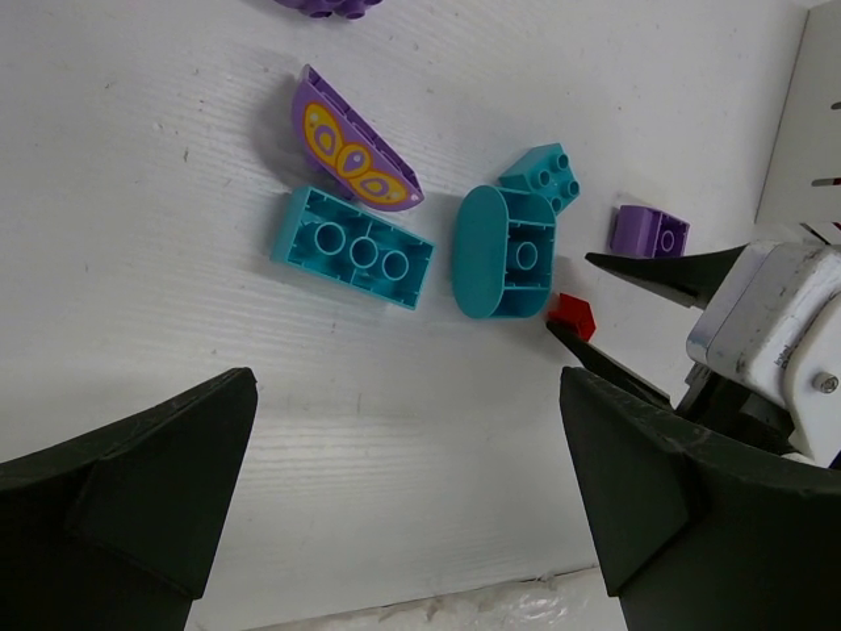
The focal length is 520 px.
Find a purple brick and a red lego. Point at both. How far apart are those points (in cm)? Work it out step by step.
Purple brick: pixel (647, 233), depth ≈ 31.8 cm
Red lego: pixel (573, 312), depth ≈ 30.8 cm
Difference across the image ≈ 7.0 cm
Depth difference = 31.8 - 30.8 = 1.0 cm
Distance = sqrt(difference across the image^2 + depth difference^2) = sqrt(7.0^2 + 1.0^2) = 7.1 cm
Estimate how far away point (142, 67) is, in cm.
18.0
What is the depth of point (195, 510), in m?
0.113
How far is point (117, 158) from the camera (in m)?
0.180
